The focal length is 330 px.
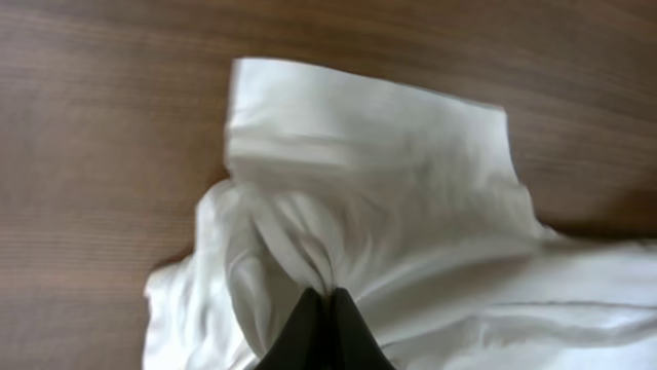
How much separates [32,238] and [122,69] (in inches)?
3.67

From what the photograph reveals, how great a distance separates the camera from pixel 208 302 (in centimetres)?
18.5

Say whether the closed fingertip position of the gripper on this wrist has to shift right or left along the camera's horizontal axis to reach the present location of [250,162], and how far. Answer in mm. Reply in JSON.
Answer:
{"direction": "left", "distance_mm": 41}

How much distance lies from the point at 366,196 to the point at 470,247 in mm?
94

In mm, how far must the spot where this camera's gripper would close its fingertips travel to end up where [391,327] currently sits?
149

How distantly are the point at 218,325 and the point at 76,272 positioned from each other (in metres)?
0.078

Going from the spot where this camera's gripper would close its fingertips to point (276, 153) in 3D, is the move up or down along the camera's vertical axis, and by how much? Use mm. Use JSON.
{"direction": "up", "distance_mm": 51}

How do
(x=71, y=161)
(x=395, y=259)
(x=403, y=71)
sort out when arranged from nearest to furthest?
(x=71, y=161) → (x=403, y=71) → (x=395, y=259)

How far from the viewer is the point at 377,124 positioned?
19.6cm

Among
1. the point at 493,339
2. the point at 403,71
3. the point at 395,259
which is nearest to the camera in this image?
the point at 403,71

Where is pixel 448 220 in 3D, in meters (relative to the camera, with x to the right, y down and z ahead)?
(0.082, 0.024, 0.229)

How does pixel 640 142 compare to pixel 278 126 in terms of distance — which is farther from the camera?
pixel 640 142

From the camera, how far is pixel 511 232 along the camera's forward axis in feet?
0.830

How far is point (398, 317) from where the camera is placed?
0.226 meters

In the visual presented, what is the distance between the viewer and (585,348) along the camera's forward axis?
11.69 inches

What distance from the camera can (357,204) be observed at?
205mm

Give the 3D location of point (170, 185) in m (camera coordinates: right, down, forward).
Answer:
(-0.082, 0.000, 0.172)

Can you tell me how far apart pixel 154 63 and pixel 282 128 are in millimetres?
67

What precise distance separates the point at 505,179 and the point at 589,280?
136 millimetres

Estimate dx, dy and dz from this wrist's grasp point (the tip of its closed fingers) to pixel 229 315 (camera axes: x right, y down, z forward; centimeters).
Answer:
(-5.5, 3.8, 9.0)

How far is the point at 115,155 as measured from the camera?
15.9 centimetres

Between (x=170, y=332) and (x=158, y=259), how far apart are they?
0.147 ft

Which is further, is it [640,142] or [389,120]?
[640,142]

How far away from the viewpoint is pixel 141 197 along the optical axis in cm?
16.9

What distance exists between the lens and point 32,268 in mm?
163

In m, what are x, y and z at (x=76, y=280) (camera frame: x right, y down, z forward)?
(-0.131, 0.049, 0.171)

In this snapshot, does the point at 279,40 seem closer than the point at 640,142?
Yes
